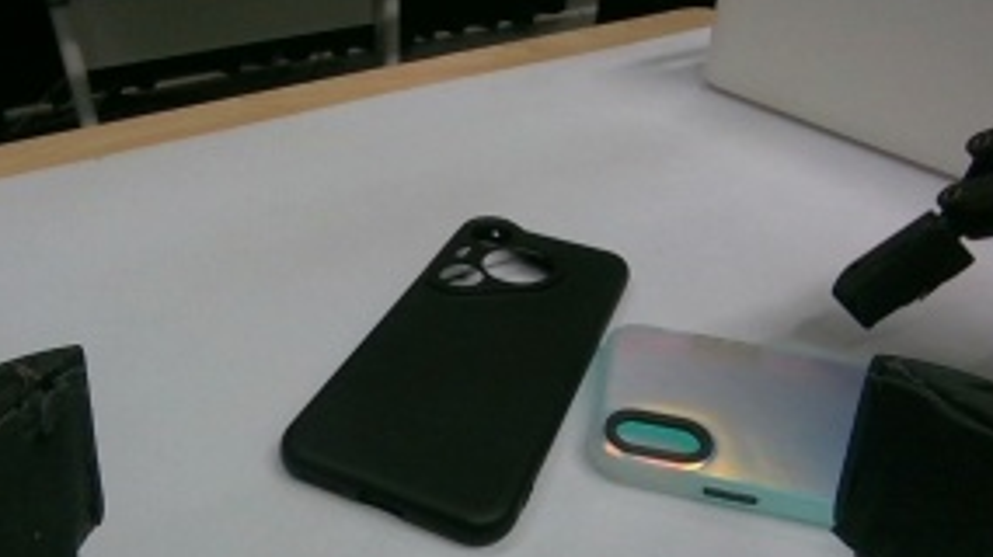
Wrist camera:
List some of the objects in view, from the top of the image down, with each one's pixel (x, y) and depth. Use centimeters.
black phone case: [447, 412]; 24.5 cm
iridescent phone case: [726, 422]; 24.5 cm

